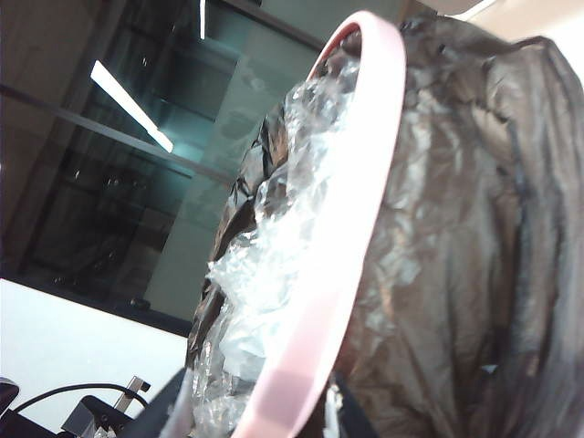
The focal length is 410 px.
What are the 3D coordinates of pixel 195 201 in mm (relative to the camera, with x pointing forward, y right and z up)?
(2804, -687, 112)

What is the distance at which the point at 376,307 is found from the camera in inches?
4.41

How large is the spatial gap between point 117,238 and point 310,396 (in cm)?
304.1

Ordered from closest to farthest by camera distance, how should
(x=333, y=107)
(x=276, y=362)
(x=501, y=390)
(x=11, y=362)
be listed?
(x=276, y=362), (x=501, y=390), (x=333, y=107), (x=11, y=362)

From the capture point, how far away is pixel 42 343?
97.8 centimetres

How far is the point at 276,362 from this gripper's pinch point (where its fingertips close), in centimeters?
0.9

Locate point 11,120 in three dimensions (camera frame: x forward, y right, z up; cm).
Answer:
(265.5, -182.5, 61.8)

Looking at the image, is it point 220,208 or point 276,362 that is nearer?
point 276,362

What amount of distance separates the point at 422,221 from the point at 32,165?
3.214 meters

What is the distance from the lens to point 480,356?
12.7 centimetres

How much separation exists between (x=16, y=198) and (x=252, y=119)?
1.651m

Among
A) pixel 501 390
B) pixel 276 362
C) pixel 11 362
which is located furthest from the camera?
pixel 11 362

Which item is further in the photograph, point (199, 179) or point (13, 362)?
point (199, 179)

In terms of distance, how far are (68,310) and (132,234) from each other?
1981mm

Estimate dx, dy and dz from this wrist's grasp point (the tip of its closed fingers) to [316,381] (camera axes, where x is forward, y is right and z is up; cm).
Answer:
(0.6, 1.4, -0.3)

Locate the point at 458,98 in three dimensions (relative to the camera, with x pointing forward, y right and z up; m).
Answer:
(0.147, 0.057, 0.042)

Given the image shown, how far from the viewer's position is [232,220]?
0.292m

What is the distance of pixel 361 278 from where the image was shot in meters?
0.113

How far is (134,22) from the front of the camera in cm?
277.0

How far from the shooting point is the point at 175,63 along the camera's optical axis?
110.82 inches

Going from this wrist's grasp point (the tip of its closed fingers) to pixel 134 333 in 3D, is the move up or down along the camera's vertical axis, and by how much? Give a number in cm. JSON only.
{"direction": "down", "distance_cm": 25.0}

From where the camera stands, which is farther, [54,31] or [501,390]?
[54,31]

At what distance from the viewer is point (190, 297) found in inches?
110.37

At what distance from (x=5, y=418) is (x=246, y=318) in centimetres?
32.7

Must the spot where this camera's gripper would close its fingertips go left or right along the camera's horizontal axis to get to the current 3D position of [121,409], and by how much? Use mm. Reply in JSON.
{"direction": "left", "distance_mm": 143}

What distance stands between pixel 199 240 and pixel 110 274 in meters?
0.676

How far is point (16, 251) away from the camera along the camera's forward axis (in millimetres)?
2824
